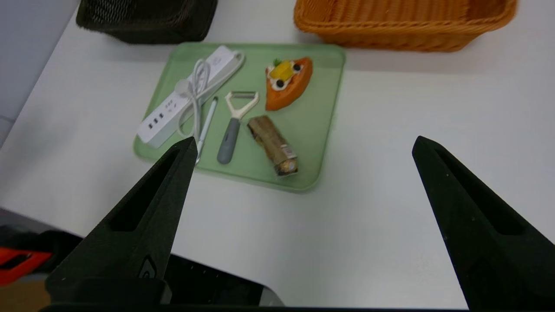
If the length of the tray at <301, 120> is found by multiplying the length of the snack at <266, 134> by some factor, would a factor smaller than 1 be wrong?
yes
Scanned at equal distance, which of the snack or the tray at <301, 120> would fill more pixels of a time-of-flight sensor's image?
the tray
